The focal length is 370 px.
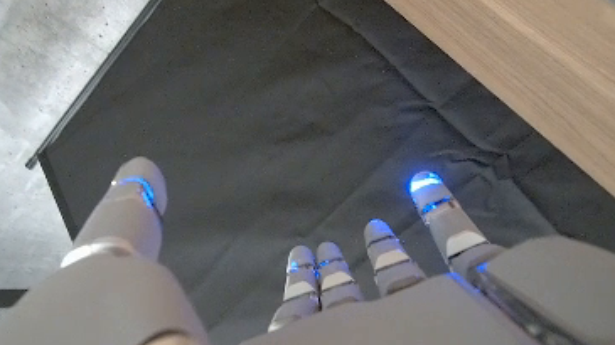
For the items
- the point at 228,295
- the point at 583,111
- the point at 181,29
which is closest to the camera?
the point at 583,111

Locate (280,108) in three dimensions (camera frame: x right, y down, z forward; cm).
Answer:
(-5.4, -10.7, 70.5)

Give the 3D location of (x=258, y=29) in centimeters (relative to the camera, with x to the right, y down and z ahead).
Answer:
(-10.2, -25.7, 75.9)

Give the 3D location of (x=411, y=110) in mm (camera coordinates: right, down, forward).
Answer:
(157, -85, 614)

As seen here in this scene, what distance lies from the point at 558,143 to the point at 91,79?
1023 mm

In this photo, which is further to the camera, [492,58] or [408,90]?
[408,90]

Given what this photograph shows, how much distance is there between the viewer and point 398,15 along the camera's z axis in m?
0.652

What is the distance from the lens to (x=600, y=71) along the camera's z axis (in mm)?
340

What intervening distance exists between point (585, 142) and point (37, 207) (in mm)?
1450

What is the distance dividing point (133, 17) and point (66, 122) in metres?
0.321

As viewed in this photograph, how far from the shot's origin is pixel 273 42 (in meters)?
0.740

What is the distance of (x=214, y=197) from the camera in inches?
28.73

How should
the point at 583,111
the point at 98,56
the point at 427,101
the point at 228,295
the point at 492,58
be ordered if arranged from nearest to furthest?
the point at 583,111
the point at 492,58
the point at 427,101
the point at 228,295
the point at 98,56

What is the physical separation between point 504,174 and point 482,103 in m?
0.099

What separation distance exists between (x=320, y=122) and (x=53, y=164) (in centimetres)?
79.7

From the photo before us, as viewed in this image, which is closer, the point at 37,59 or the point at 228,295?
the point at 228,295

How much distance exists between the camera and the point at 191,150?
0.775 m

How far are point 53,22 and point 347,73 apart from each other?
2.426 feet

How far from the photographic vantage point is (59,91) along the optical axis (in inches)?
38.84

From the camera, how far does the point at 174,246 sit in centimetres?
74.9

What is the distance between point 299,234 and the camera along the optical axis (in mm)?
647

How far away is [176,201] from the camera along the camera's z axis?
2.517 ft

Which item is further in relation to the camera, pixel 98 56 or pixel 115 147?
pixel 98 56
